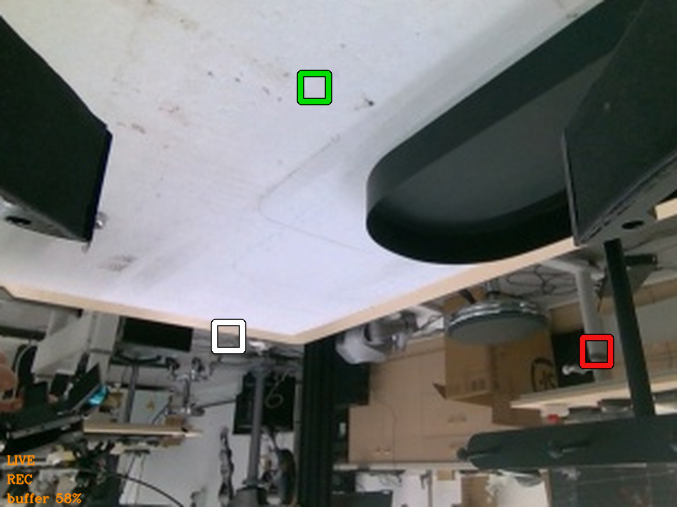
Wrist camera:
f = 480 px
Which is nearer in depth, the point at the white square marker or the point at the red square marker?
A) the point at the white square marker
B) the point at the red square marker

B

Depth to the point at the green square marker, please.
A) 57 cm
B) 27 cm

B

